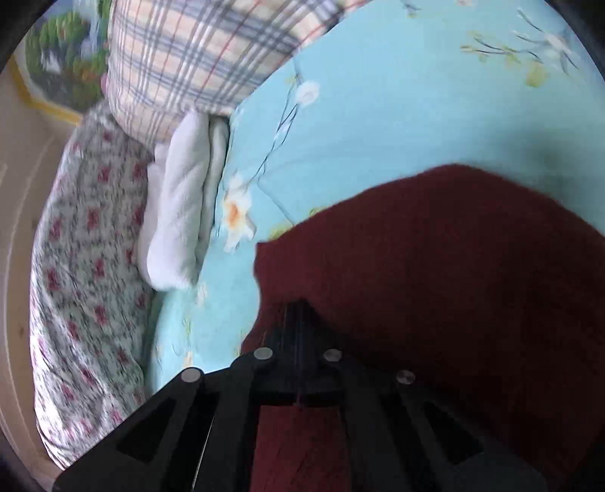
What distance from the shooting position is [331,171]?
15.6 centimetres

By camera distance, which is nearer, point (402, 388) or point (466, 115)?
point (402, 388)

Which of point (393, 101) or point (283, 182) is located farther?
point (283, 182)

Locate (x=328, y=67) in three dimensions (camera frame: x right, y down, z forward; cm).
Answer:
(2.6, -17.1, 16.9)

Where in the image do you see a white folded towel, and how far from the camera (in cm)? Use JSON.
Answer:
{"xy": [177, 211], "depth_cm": 33.1}

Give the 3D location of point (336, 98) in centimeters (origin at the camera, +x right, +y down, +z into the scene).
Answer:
(3.0, -12.4, 16.1)

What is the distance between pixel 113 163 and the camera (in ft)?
1.36

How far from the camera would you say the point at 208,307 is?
0.26 meters

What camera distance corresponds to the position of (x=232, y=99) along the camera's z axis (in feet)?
1.04

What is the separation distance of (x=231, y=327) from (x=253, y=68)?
0.33 meters

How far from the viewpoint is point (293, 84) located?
0.21 m

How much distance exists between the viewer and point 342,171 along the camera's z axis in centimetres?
14.7

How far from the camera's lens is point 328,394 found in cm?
6.4

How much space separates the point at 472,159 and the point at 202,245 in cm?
35.7

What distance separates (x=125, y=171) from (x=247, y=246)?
1.611 ft

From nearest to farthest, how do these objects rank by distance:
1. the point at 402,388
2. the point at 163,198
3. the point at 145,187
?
the point at 402,388 < the point at 163,198 < the point at 145,187

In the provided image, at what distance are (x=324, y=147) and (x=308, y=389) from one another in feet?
0.53

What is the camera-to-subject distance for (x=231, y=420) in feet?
0.16

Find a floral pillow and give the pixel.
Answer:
(83,273)
